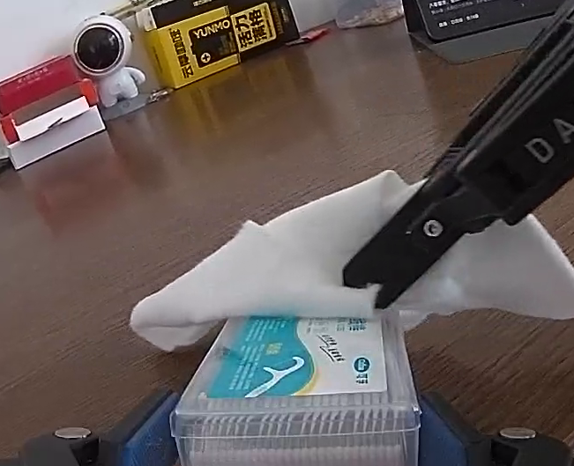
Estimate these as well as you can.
Question: How far is the soft white tissue at (280, 270) from me, looking through this camera?
Answer: 8.0 in, roughly.

Question: If you stretched a string from the spot at pixel (383, 155) straight to the soft white tissue at (280, 270), how long would it be?
Answer: ~8.3 in

Question: How far does the camera sit from the spot at pixel (35, 238)?
Answer: The depth is 18.3 in.

Question: How far back from the lens is the spot at pixel (383, 155)?
Answer: Estimated at 15.6 in.

